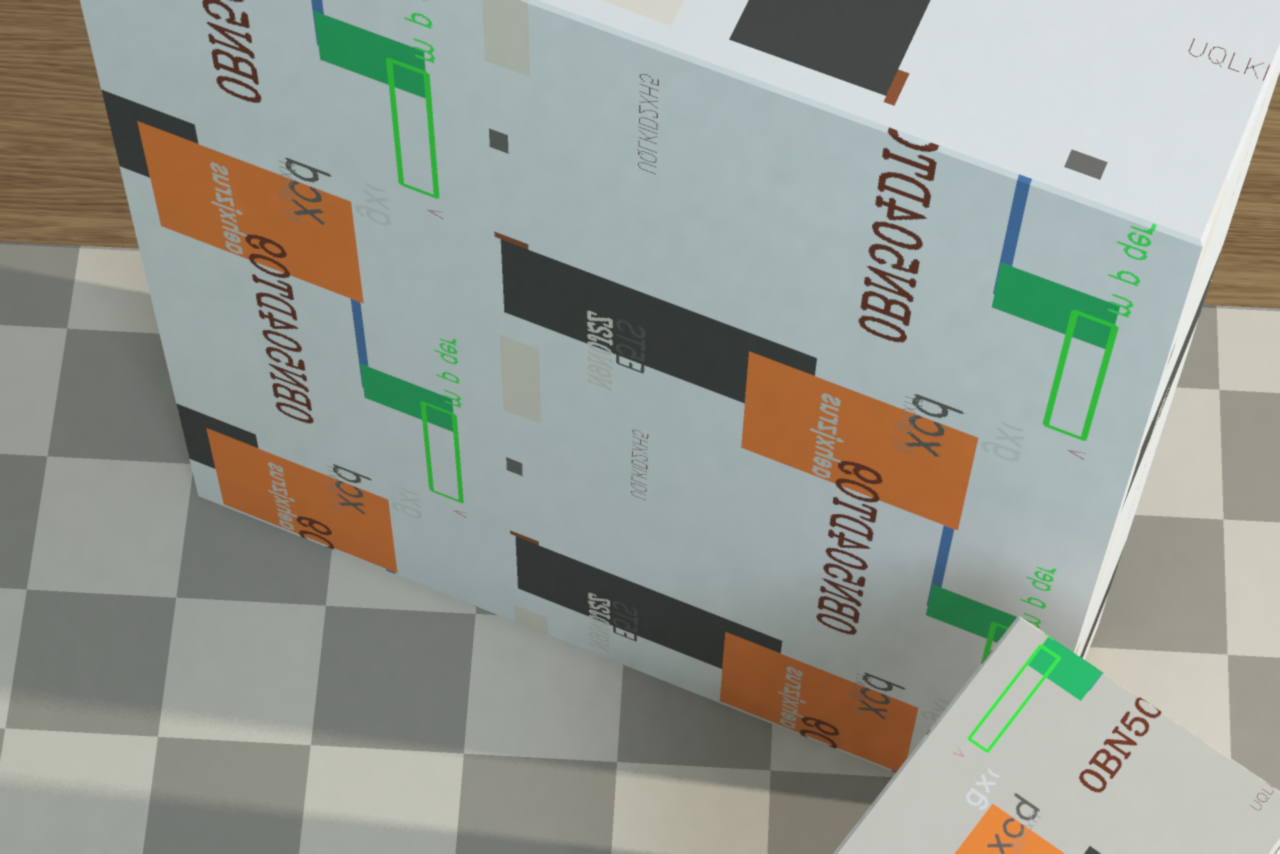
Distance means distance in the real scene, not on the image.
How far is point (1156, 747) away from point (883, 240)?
12.0 cm.
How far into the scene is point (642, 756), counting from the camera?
81.9 cm.
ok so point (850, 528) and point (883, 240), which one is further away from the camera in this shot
Point (850, 528).
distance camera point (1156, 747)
64.9 cm.
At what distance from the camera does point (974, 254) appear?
59.9 cm.
